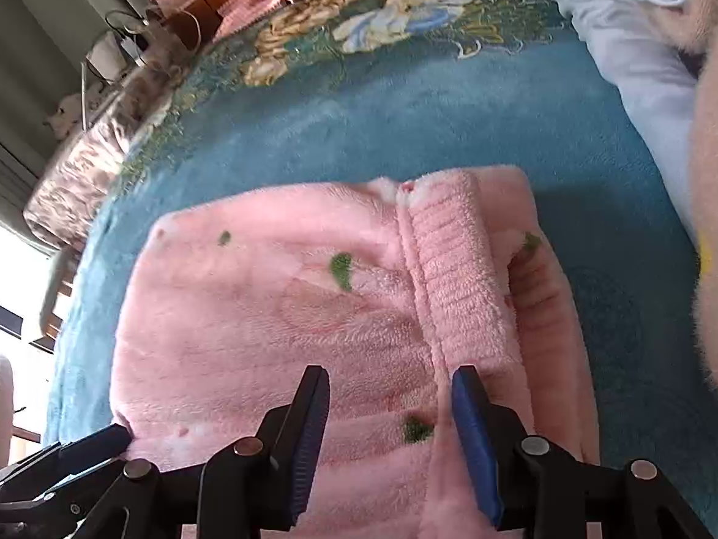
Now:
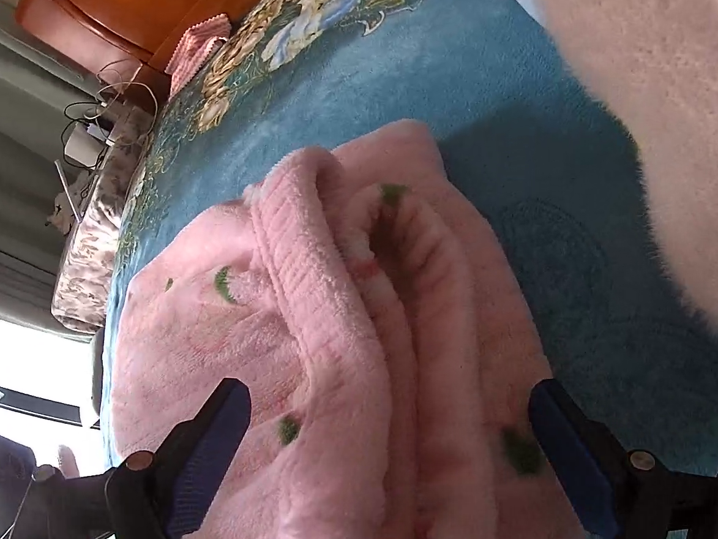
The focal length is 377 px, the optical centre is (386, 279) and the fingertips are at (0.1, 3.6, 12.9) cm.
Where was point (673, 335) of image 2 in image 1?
[676, 403]
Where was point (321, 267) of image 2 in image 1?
[490, 295]
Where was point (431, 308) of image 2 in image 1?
[538, 346]
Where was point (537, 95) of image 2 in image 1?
[615, 184]
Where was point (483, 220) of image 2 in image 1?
[565, 278]
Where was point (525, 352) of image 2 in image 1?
[588, 395]
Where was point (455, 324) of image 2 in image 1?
[567, 367]
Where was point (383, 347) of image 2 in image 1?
[525, 374]
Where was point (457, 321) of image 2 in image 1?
[569, 365]
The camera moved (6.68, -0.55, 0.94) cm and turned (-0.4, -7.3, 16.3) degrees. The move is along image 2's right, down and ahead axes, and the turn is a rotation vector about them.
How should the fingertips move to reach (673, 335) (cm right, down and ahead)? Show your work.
In image 1: (676, 403)
Lens distortion: too large to triangulate
Depth ≈ 10.9 cm
Right of the camera ≈ 10.7 cm
Down from the camera ≈ 2.1 cm
Offset = (right, down, depth) − fingertips = (10.7, 2.1, 10.9) − (0.1, 3.6, 12.9) = (10.6, -1.5, -2.0) cm
Between the fingers? no
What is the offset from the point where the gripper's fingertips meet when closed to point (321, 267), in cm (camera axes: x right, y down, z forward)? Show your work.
In image 1: (490, 295)
Lens distortion: small
Corrected for the turn = (490, 295) rotated by (0.4, 7.3, -16.3) degrees = (543, 255)
Disparity in x = 543 − 321 = 222 px
Pixels from centre = 543 − 386 = 157 px
Depth = (focal length × move right − pixels from centre × move ahead) ÷ disparity = (377 × 6.68 − 157 × 0.94) ÷ 222 = (2518.36 − 147.58) ÷ 222 = 2370.78 ÷ 222 = 10.7 cm
Right of the camera = (x − centre x) × depth ÷ focal length = (321 − 386) × 10.7 ÷ 377 = -1.8 cm
Down from the camera = (y − centre y) × depth ÷ focal length = (267 − 279) × 10.7 ÷ 377 = -0.3 cm
Offset = (right, down, depth) − fingertips = (-1.8, -0.3, 10.7) − (0.1, 3.6, 12.9) = (-1.9, -3.9, -2.2) cm
Between the fingers? no
